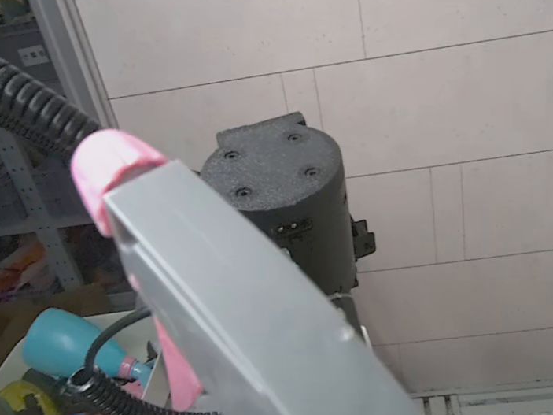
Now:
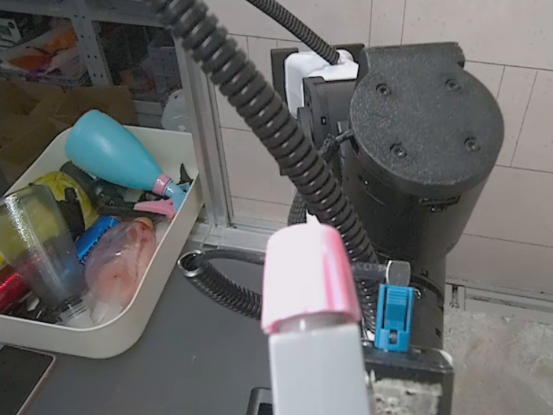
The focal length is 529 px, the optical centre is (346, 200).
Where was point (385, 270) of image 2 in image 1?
moved
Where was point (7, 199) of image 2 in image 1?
out of view
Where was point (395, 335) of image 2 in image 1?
moved
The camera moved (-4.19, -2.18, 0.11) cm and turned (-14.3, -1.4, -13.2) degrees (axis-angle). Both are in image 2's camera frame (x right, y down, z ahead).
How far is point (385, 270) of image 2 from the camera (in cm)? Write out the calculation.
In image 1: it moved, so can't triangulate
Depth by eye ≈ 15.5 cm
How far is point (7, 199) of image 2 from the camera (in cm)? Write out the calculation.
In image 1: out of view, so can't triangulate
Depth by eye ≈ 63.6 cm
